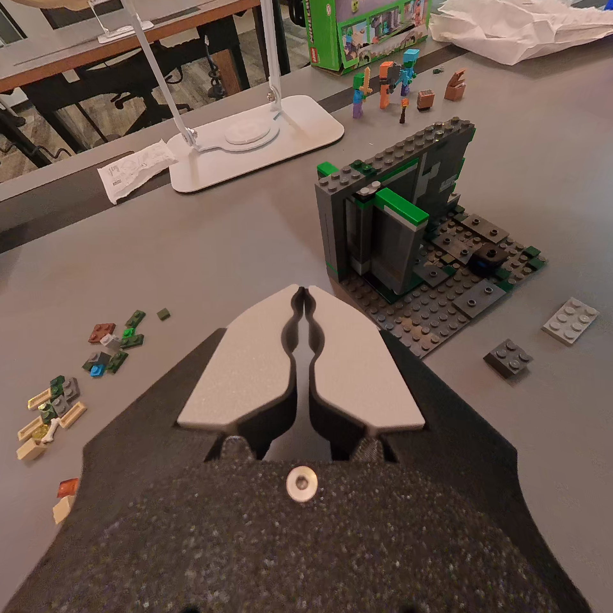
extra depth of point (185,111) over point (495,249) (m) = 1.971
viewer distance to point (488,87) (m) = 0.336
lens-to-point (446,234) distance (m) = 0.208
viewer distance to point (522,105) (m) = 0.302
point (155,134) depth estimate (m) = 0.407
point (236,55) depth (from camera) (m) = 1.451
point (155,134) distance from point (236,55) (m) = 1.558
